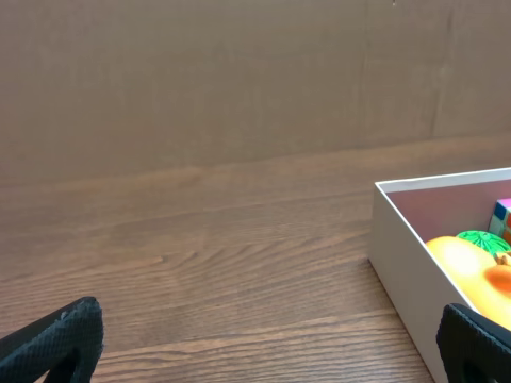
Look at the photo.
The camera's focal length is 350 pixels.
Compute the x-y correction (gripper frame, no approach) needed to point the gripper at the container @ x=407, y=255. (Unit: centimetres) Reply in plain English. To center the container @ x=407, y=255 on the tool axis, the gripper moves 10.6 cm right and 9.1 cm down.
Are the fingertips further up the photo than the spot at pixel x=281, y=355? Yes.
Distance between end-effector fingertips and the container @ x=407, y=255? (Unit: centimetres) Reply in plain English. The container @ x=407, y=255 is located 20.5 cm from the end effector's fingertips.
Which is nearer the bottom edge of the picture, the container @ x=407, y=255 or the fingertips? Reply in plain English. The fingertips are closer to the bottom edge than the container @ x=407, y=255.
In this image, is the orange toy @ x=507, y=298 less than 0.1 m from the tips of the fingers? No.
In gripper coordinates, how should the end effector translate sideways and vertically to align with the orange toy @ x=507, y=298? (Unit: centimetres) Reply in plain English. To line the gripper up with the orange toy @ x=507, y=298 in its own frame, it should move 15.8 cm right and 9.2 cm down.
